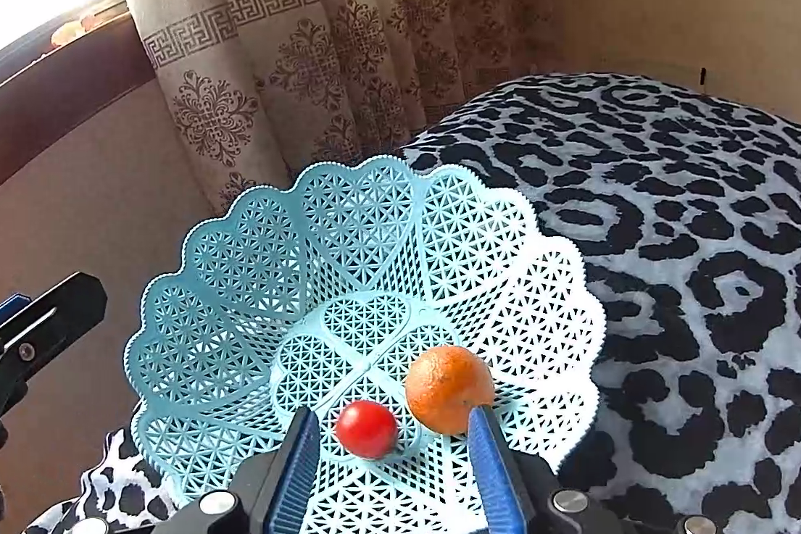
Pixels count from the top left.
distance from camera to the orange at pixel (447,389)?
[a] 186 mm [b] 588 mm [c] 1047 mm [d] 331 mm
a
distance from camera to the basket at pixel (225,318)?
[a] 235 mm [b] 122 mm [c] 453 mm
a
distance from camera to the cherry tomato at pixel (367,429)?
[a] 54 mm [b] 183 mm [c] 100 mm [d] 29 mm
b
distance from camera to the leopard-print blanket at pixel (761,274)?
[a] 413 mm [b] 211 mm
b
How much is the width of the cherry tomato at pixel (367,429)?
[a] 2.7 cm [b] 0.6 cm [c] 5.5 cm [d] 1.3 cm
a
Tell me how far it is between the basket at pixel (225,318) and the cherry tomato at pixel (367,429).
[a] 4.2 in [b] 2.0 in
a
